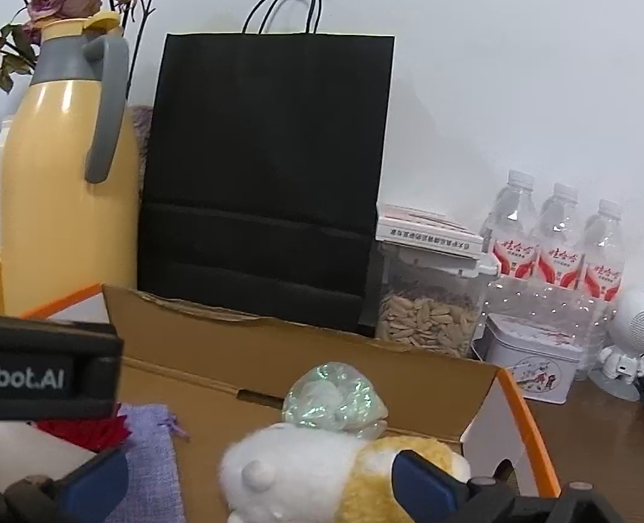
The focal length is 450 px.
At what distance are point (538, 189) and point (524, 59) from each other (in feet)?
0.550

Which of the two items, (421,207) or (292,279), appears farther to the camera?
(421,207)

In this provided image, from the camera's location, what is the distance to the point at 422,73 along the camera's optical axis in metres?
0.514

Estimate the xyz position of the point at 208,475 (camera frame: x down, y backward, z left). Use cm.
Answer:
(12.6, -23.9, 6.6)

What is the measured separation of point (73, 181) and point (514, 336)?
43.0 cm

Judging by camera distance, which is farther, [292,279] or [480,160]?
[480,160]

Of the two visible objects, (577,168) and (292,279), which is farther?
(577,168)

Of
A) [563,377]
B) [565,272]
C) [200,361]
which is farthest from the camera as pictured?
[565,272]

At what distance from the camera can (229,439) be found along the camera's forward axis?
0.918 ft

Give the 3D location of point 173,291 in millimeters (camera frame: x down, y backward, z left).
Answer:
(31, -484, 165)

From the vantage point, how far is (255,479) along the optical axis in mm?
180

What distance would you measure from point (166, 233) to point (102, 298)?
0.489ft

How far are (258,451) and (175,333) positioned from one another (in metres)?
0.175

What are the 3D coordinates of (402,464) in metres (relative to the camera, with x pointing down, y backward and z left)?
(0.058, -0.121, -0.025)

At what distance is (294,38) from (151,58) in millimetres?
243

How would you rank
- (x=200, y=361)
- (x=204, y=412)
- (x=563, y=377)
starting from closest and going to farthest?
(x=204, y=412) < (x=200, y=361) < (x=563, y=377)

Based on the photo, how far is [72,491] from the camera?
8.0cm

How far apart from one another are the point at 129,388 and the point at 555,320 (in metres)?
0.468

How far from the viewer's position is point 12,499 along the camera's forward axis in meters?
0.061

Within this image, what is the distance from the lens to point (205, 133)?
456mm

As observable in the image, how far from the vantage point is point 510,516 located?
7.6 centimetres

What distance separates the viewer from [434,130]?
52.6 centimetres

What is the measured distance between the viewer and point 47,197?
32.5 cm
